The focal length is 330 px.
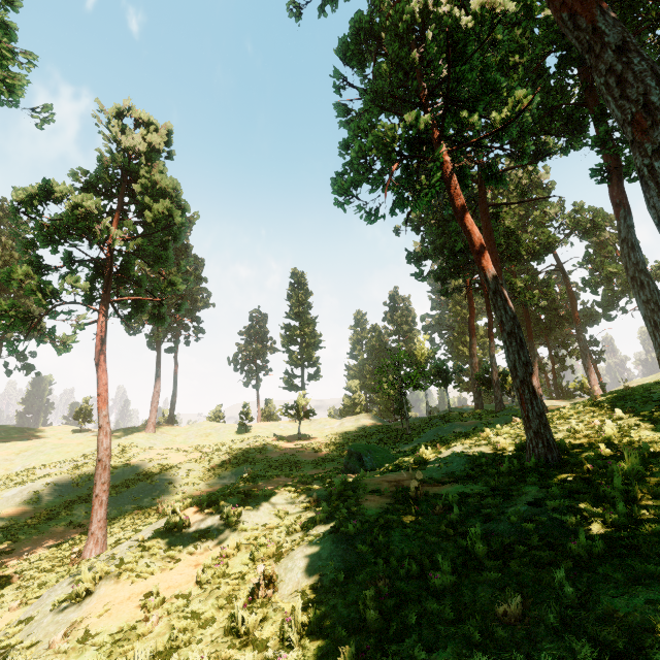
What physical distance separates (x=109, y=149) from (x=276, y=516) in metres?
20.9

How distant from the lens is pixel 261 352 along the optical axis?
57.9m

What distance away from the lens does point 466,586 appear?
16.0 feet

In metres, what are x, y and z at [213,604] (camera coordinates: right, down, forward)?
(-2.37, 5.62, 6.75)

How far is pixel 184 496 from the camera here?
20922 millimetres

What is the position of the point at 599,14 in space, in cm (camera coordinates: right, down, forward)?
(641, -749, 784)

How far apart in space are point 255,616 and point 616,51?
13.9 metres

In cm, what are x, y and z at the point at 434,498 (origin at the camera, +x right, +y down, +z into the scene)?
(273, 440, 861)

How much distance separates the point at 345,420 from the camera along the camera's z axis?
143 ft

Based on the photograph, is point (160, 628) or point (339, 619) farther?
point (160, 628)

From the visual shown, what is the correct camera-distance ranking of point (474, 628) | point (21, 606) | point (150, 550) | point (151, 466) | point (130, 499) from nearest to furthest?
point (474, 628) → point (150, 550) → point (21, 606) → point (130, 499) → point (151, 466)

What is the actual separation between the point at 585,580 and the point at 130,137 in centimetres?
2481

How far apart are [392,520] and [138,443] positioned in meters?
33.5

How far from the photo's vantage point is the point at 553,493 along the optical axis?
6398mm

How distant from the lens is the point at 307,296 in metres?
52.4

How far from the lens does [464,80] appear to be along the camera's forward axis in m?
13.1

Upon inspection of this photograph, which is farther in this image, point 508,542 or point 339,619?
point 508,542

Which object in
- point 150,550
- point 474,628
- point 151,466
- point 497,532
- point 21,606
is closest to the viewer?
point 474,628

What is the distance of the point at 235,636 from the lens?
18.7 ft

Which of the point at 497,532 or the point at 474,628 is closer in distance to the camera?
the point at 474,628

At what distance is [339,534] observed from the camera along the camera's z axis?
290 inches

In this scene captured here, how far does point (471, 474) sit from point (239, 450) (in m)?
23.7

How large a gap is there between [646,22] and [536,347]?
49.3 meters
